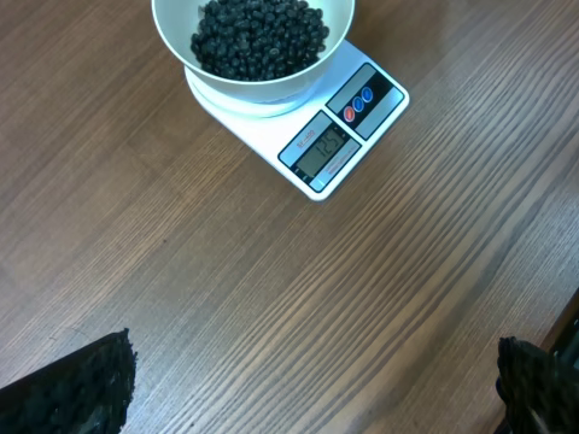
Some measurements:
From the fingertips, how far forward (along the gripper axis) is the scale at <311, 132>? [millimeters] Looks like 312 mm.
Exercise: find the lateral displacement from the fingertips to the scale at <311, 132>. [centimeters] Just about 1.3 cm to the left.
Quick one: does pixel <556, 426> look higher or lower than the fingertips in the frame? In the frame, pixel <556, 426> appears lower than the fingertips.
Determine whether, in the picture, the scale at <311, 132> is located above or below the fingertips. In the picture, the scale at <311, 132> is above the fingertips.
